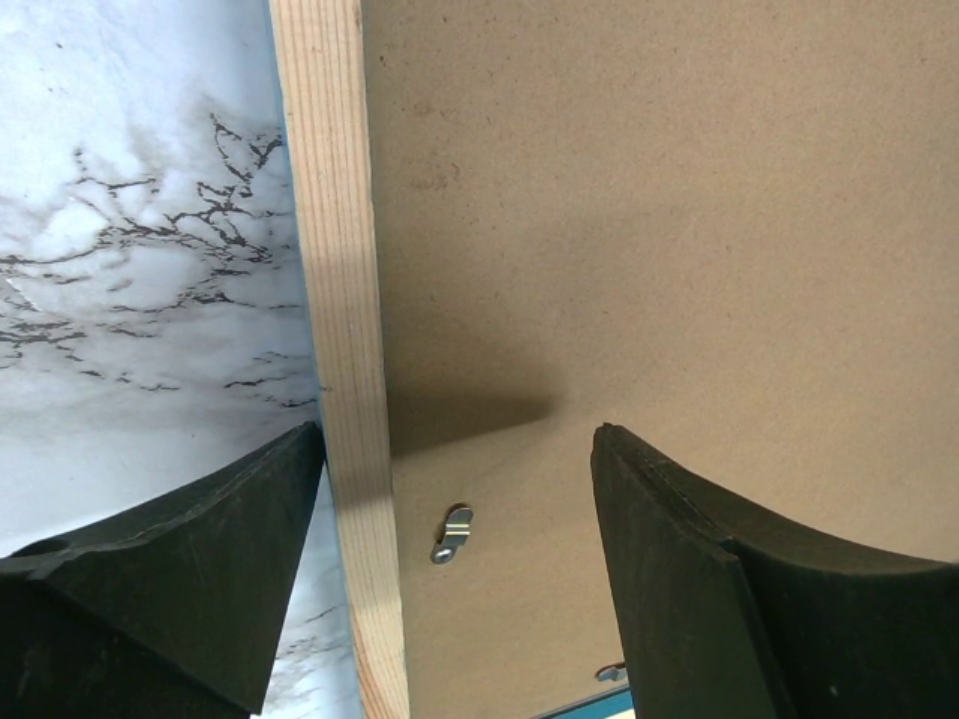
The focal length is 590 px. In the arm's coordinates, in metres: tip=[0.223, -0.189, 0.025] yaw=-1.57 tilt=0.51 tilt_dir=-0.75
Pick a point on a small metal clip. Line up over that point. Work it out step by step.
Small metal clip: at (454, 535)
Going straight down, the gripper lands at: (446, 420)
Gap right in the image ≈ 0.001 m
Gap up in the image ≈ -0.043 m
Image right, in the arm's axes = (cos(yaw), sin(yaw)) = (cos(-1.57), sin(-1.57)) = (0.001, -1.000)
Image up, in the arm's axes = (-sin(yaw), cos(yaw)) = (1.000, 0.001)
Move = gap right * image right + gap up * image up = 0.001 * (0.001, -1.000) + (-0.043) * (1.000, 0.001) = (-0.043, -0.001) m
Target = tip + move = (0.223, -0.189) + (-0.043, -0.001) = (0.180, -0.190) m
Distance to move = sqrt((-0.043)^2 + (-0.001)^2) = 0.043 m
Already lined up (within 0.02 m)? 0.043 >= 0.02, so no
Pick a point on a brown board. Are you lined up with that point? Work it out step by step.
Brown board: at (667, 217)
Going straight down, the gripper lands at: (446, 420)
Gap right in the image ≈ 0.060 m
Gap up in the image ≈ 0.049 m
Image right, in the arm's axes = (cos(yaw), sin(yaw)) = (cos(-1.57), sin(-1.57)) = (0.001, -1.000)
Image up, in the arm's axes = (-sin(yaw), cos(yaw)) = (1.000, 0.001)
Move = gap right * image right + gap up * image up = 0.060 * (0.001, -1.000) + 0.049 * (1.000, 0.001) = (0.049, -0.060) m
Target = tip + move = (0.223, -0.189) + (0.049, -0.060) = (0.272, -0.249) m
Distance to move = sqrt(0.049^2 + (-0.060)^2) = 0.077 m
Lined up (within 0.02 m)? 0.077 >= 0.02, so no
